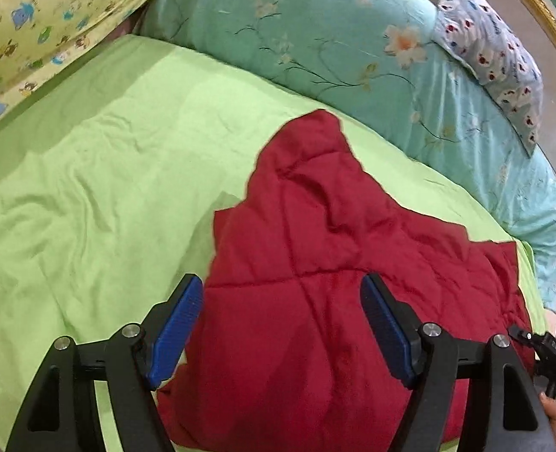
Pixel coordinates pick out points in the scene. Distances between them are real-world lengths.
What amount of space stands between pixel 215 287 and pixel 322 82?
51.7cm

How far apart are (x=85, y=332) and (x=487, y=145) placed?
90.7 cm

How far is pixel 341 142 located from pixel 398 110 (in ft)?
1.395

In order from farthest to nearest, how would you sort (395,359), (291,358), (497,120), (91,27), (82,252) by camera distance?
(497,120) > (91,27) > (82,252) > (291,358) > (395,359)

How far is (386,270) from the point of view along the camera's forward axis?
20.2cm

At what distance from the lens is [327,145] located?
0.212 meters

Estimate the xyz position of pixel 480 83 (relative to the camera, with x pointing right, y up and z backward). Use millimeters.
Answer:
(543, 369, -473)

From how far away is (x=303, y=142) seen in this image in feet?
0.681

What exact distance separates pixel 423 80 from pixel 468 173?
1.036 feet

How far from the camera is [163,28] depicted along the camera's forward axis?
440 millimetres

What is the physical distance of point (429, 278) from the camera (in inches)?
8.72

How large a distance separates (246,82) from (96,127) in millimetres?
317

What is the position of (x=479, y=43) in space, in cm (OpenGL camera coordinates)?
(49.2, 43.0, -38.1)

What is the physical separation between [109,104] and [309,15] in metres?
0.410

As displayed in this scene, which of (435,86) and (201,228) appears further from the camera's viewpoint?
(435,86)

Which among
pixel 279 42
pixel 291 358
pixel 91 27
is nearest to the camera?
pixel 291 358

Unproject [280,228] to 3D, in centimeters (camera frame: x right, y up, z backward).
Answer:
(0.2, -0.1, -16.3)

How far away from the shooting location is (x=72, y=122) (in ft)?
0.851

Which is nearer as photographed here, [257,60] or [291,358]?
[291,358]

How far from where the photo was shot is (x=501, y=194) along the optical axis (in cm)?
64.1

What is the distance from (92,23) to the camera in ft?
0.833

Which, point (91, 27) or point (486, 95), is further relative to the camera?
point (486, 95)

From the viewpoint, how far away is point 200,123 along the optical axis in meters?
0.364
